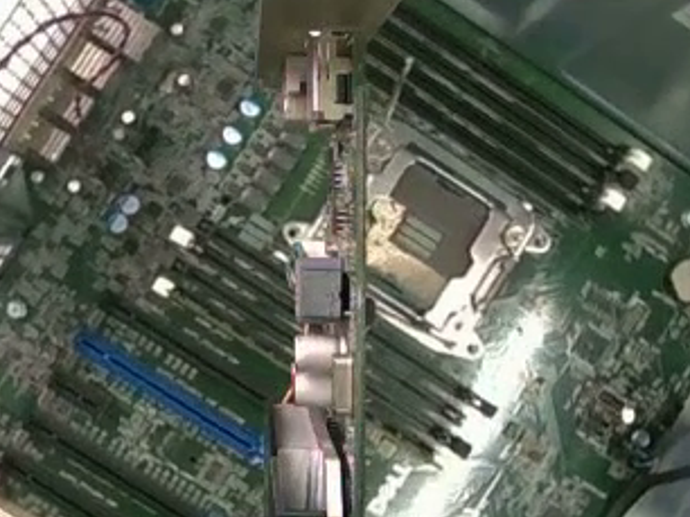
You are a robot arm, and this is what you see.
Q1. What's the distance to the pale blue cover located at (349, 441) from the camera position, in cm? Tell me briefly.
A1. I can't answer that: there isn't a pale blue cover in the photo.

